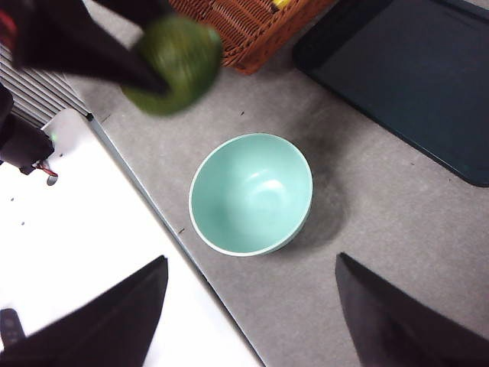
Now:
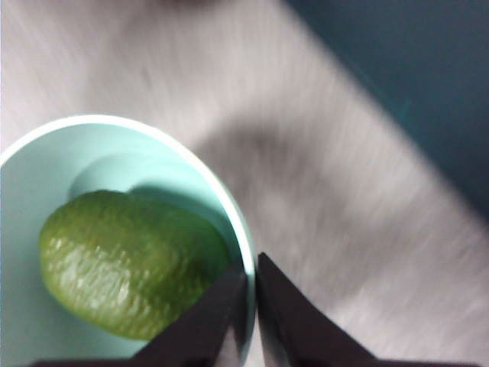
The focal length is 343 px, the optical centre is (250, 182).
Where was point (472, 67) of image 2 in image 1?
[401, 84]
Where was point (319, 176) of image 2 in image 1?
[333, 140]
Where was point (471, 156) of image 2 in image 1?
[406, 120]
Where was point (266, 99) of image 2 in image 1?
[304, 110]
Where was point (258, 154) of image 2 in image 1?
[301, 135]
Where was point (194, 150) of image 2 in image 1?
[267, 138]
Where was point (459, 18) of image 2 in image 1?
[392, 66]
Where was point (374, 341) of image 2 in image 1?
[370, 217]
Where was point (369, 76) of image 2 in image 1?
[353, 93]
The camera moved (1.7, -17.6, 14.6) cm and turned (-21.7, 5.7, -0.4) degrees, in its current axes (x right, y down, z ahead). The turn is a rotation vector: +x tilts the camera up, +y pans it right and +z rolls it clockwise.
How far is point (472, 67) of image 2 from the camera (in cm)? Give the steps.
In image 1: (401, 84)
Lens distortion: small
Corrected for the turn = (401, 84) rotated by (21.7, -5.7, 0.4) degrees = (389, -73)
Shift in y = -73 − 67 = -140 px
Pixels from centre = -73 − 182 = -255 px
Depth = (focal length × move down − pixels from centre × move ahead) / shift = (343 × (-17.6) − (-255) × 14.6) / (-140) = (-6036.8 − (-3723)) / (-140) = -2313.8 / (-140) = 16.5 cm
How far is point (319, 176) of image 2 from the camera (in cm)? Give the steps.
In image 1: (333, 140)
Lens distortion: small
Corrected for the turn = (333, 140) rotated by (21.7, -5.7, 0.4) degrees = (306, -3)
Shift in y = -3 − 176 = -179 px
Pixels from centre = -3 − 182 = -185 px
Depth = (focal length × move down − pixels from centre × move ahead) / shift = (343 × (-17.6) − (-185) × 14.6) / (-179) = (-6036.8 − (-2701)) / (-179) = -3335.8 / (-179) = 18.6 cm
